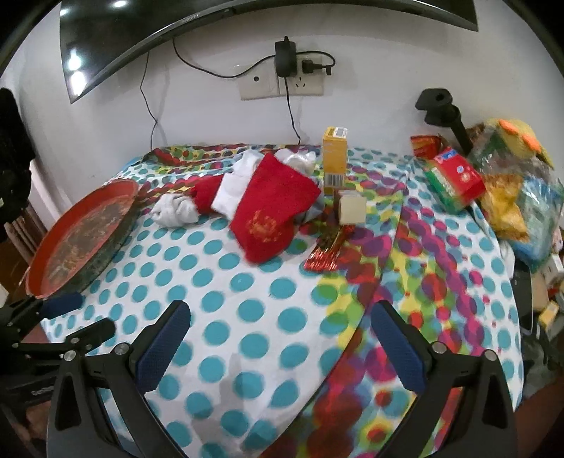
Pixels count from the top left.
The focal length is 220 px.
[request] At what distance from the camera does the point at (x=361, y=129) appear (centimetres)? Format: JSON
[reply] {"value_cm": 38.1}
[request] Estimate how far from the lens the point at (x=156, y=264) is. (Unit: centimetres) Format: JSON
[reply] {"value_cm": 23.8}
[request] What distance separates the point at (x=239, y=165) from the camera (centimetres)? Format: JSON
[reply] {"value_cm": 24.3}
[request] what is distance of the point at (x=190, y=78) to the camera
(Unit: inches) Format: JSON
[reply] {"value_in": 14.0}
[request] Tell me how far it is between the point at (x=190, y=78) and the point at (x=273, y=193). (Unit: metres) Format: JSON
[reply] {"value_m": 0.401}
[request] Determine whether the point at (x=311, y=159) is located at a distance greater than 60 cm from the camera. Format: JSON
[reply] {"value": false}
